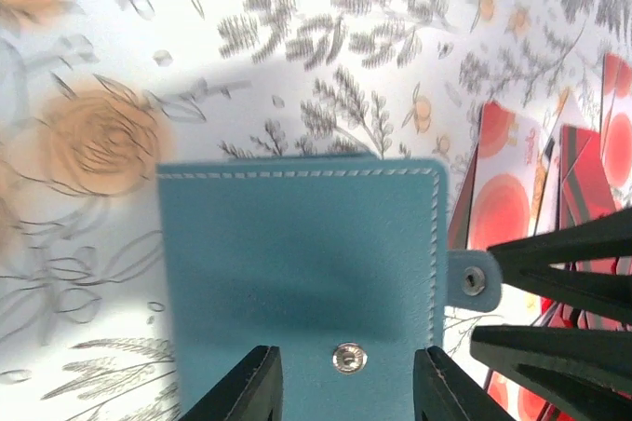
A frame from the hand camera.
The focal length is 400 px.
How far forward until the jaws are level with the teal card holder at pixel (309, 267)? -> 18 mm
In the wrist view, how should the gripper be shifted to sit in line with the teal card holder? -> left by 11 mm, up by 17 mm
